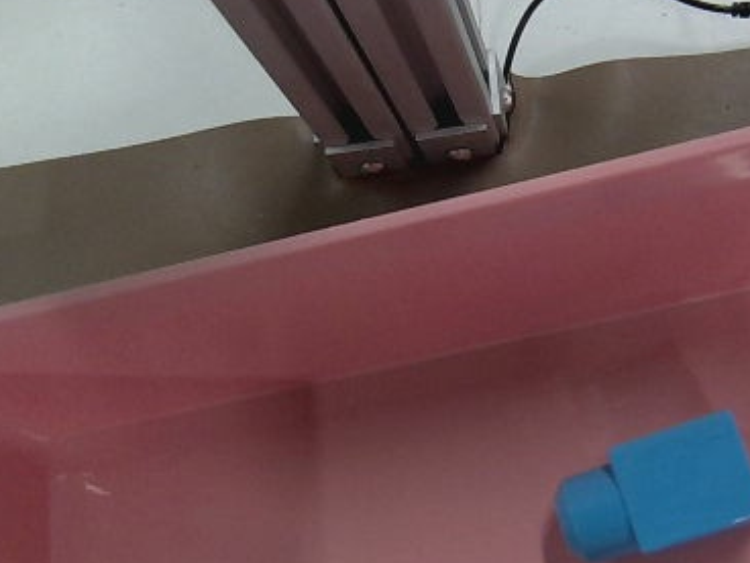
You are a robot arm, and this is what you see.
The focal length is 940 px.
Judging from the image, the small blue block at pixel (681, 484) is about 5.7 cm long.
